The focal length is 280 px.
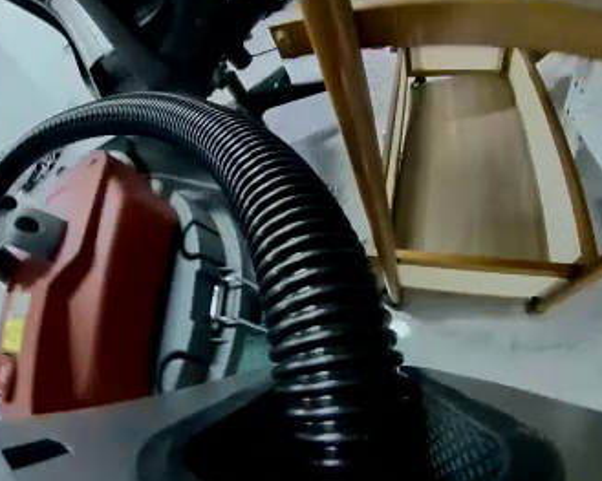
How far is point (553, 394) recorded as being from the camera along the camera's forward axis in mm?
295

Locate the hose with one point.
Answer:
(308, 302)

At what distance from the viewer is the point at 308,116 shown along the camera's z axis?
34.93 inches

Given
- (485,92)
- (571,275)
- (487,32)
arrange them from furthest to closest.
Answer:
(485,92) → (571,275) → (487,32)

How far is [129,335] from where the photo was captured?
190 mm

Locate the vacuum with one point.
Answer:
(88, 291)

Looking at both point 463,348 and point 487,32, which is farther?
point 463,348

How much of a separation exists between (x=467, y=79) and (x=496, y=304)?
2.040 feet

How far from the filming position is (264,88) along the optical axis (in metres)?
0.787

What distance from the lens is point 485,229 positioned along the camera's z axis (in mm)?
441

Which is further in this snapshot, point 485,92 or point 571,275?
point 485,92

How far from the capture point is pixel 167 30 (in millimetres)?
395

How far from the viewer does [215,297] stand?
22.1cm

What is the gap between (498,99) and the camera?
548mm

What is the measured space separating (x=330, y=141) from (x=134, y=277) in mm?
689

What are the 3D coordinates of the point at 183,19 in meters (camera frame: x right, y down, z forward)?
(-0.211, -0.367, 0.384)

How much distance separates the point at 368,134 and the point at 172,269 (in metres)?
0.183

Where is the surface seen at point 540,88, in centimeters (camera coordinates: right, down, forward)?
(45.7, -30.2, 37.4)

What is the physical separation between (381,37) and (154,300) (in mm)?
226
